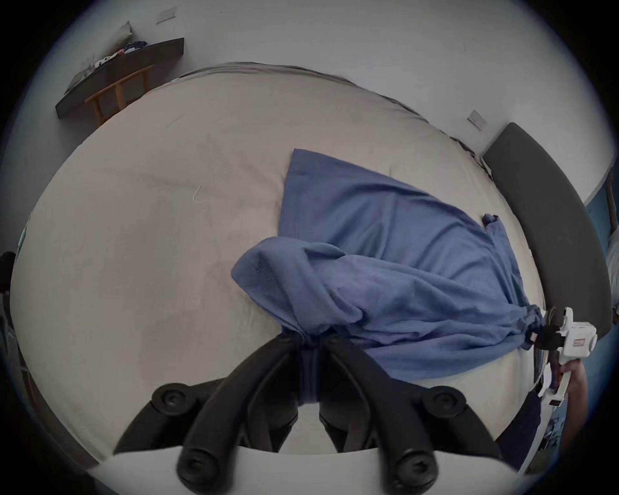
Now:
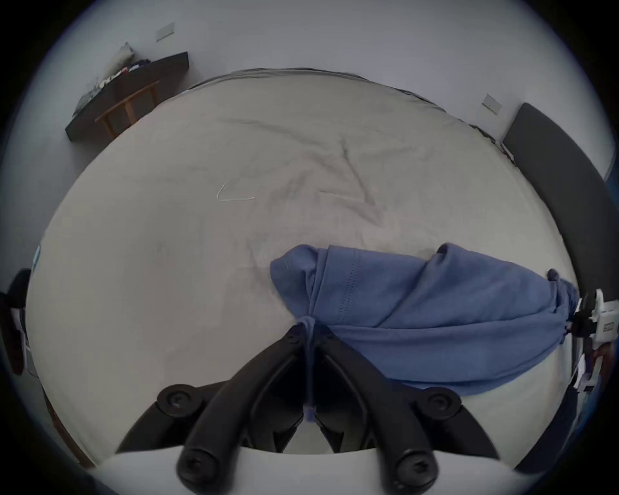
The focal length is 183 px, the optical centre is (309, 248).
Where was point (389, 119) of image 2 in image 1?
[366, 128]
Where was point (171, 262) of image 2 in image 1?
[153, 253]
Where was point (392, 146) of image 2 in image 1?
[361, 156]
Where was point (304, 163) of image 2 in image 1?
[274, 170]
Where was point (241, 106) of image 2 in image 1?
[225, 103]
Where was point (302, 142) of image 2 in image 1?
[276, 148]
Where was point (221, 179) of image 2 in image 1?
[199, 180]
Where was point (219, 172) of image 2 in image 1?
[198, 173]
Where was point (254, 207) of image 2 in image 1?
[225, 209]
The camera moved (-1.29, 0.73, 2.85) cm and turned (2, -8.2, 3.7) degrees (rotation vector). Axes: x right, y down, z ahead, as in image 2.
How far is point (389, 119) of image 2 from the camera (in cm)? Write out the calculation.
Same point in image 1: (366, 128)
Lens distortion: too large to triangulate
Estimated depth: about 32.0 cm
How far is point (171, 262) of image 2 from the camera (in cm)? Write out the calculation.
Same point in image 1: (153, 253)
Lens distortion: too large to triangulate
Estimated depth: about 11.9 cm
